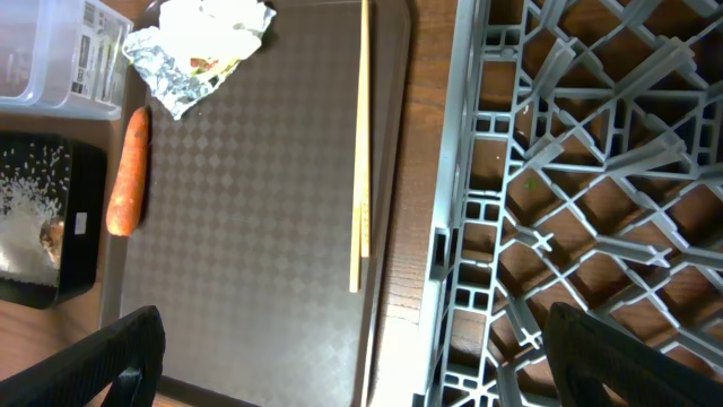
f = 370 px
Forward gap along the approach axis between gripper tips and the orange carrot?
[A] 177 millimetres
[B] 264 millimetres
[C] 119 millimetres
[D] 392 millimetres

B

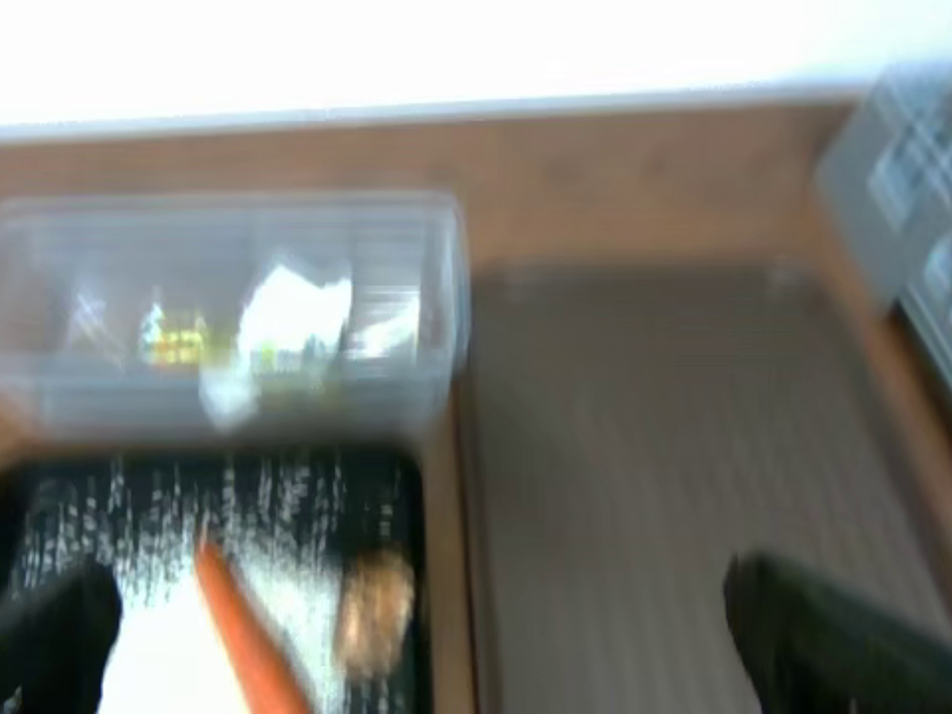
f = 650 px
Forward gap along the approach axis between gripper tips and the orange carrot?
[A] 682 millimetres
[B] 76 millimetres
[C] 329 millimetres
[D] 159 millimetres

D

